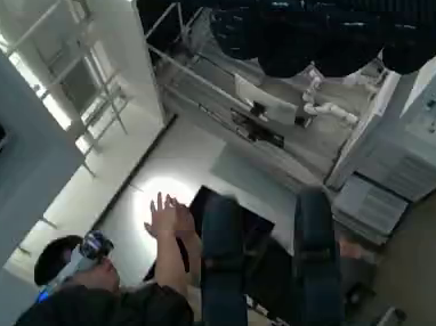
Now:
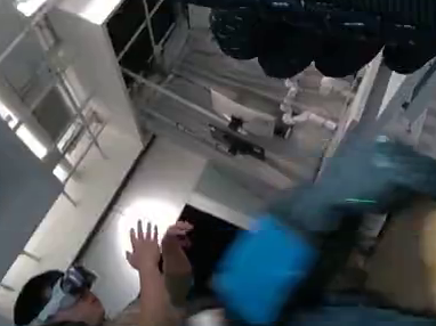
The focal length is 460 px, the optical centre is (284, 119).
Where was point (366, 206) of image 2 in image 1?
moved
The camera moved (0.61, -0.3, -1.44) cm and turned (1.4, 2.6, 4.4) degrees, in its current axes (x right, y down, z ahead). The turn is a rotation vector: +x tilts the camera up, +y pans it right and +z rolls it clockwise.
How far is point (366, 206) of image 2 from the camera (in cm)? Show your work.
In image 1: it moved, so can't triangulate
Depth by eye ≈ 17.5 cm
